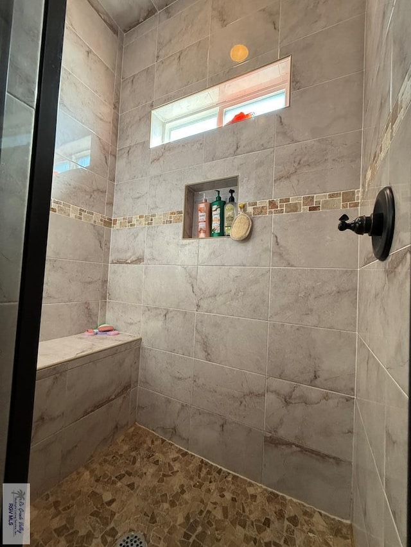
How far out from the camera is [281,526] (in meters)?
0.98

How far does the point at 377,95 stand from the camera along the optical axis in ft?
2.53

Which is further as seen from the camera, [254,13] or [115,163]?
[115,163]

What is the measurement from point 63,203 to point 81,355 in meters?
0.99

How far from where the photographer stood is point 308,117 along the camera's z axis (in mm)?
1169

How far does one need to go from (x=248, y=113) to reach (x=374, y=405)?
65.3 inches

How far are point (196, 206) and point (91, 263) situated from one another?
0.90m

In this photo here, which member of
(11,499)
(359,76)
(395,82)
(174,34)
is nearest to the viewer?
(11,499)

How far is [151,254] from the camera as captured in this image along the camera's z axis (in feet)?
5.33

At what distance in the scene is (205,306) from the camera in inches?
55.1

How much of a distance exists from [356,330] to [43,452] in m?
1.59

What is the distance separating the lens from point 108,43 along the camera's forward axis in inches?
68.7

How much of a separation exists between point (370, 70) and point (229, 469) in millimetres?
2024

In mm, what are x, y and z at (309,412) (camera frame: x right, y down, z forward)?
(507, 674, 1095)

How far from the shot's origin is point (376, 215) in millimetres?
622

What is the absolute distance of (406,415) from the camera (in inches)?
15.8

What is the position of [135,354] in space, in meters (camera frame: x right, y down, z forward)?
(-0.50, 0.58, 1.59)

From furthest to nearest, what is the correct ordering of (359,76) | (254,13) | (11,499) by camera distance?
(254,13) → (359,76) → (11,499)

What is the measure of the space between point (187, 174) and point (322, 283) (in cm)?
108

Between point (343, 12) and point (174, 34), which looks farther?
point (174, 34)

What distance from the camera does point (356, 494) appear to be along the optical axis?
90 cm

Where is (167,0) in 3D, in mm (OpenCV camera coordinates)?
(-270, -1966, 1619)

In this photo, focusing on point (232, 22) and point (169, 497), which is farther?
point (232, 22)
